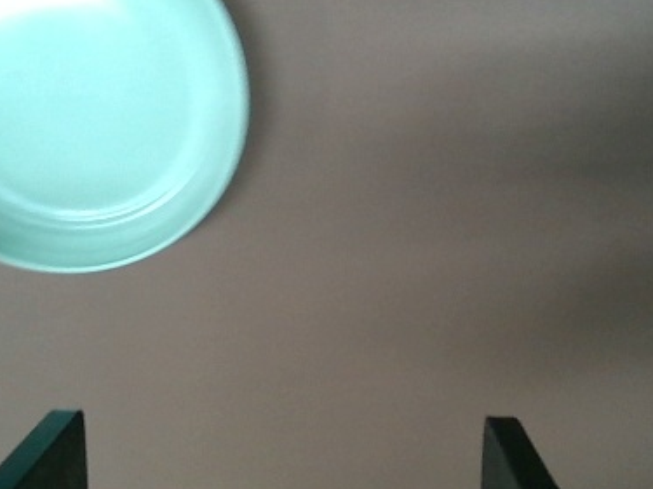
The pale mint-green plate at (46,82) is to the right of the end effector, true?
no
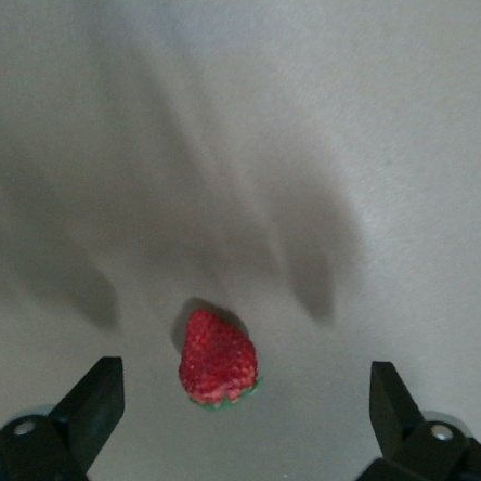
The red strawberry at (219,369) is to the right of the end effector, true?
no
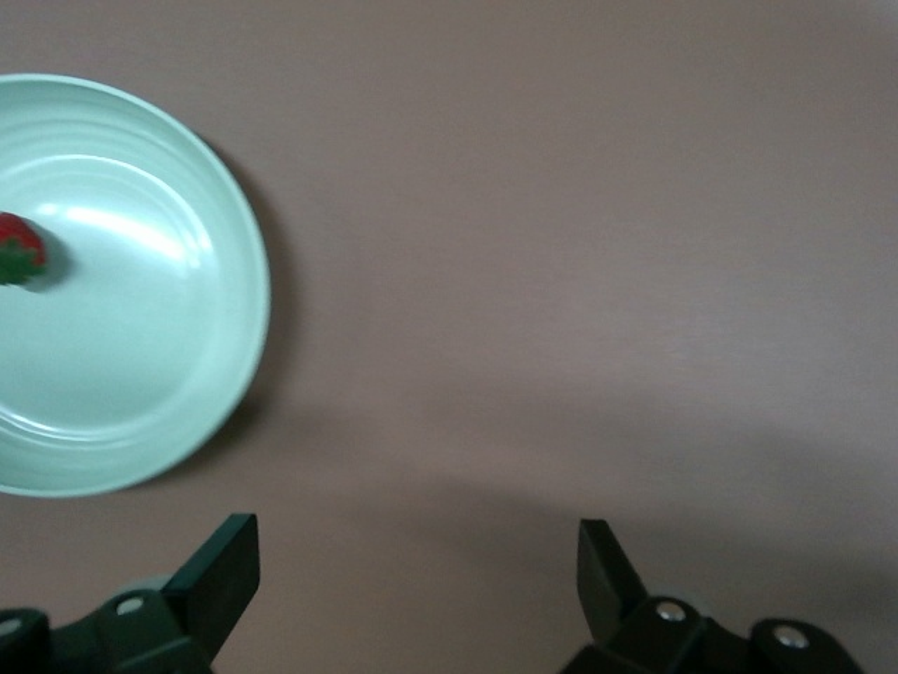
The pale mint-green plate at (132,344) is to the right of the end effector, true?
no
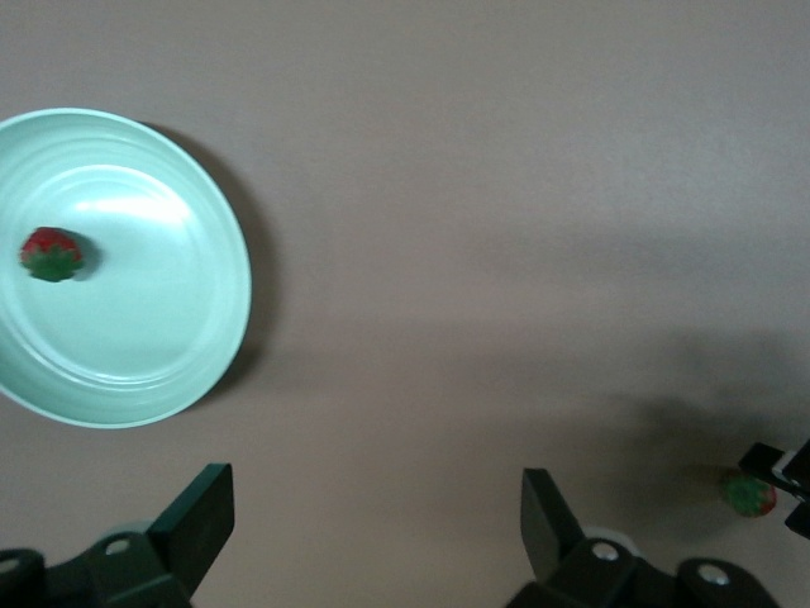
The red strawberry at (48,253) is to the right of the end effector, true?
no
